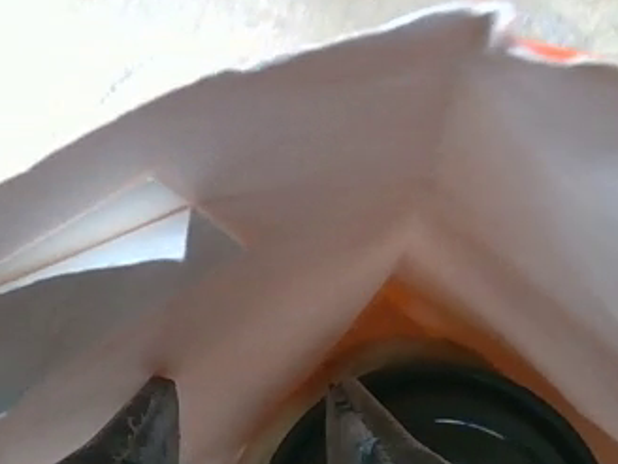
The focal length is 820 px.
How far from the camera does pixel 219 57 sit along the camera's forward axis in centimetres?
33.2

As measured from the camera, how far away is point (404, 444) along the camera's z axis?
0.350 ft

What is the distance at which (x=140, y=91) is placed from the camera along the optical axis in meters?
0.33

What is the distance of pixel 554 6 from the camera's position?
1.072ft

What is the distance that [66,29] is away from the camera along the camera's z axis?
0.34m

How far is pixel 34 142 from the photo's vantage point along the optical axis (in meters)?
0.33

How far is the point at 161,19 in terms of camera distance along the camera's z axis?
1.105 ft

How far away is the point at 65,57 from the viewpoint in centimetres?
33.7
